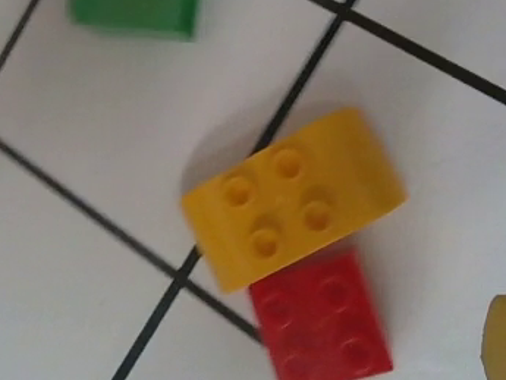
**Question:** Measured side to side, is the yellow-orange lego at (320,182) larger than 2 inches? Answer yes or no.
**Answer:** no

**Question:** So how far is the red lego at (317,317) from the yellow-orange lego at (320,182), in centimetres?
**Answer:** The distance is about 3.6 centimetres.

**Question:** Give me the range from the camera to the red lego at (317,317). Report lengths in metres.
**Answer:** Somewhere near 0.157 metres.

